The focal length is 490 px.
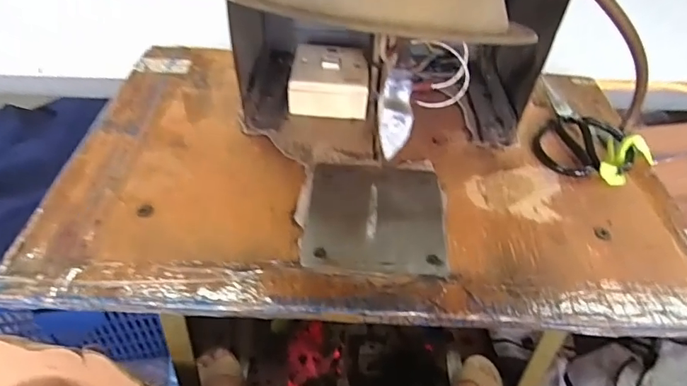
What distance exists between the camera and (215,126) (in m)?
0.54

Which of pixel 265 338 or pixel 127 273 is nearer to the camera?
pixel 127 273

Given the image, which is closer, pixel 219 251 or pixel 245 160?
pixel 219 251

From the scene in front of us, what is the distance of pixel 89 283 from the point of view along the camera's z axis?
39.3cm

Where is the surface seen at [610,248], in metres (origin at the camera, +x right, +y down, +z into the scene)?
(0.246, 0.051, 0.437)

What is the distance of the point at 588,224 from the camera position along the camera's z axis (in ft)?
1.51

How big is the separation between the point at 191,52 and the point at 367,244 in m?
0.39

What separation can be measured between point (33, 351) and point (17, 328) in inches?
16.75

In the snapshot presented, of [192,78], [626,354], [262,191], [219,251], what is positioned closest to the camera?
[219,251]

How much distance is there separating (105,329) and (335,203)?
2.535 feet

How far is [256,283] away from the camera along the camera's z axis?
39.8 centimetres

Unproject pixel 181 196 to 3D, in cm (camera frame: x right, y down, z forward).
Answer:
(-15.1, 0.4, 46.6)

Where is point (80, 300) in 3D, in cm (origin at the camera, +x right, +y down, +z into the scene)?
(-19.7, 8.1, 38.1)

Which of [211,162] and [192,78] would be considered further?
[192,78]

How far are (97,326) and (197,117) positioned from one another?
0.66 metres

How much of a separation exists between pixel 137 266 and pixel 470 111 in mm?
395

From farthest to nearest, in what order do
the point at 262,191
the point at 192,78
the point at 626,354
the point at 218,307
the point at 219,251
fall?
the point at 626,354 > the point at 192,78 > the point at 262,191 > the point at 219,251 > the point at 218,307

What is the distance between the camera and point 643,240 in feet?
1.46

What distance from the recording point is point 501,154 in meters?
0.53

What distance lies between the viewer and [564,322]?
382 mm

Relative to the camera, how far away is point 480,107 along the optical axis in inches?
22.96

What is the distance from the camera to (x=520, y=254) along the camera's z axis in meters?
0.43

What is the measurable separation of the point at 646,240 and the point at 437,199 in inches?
7.83
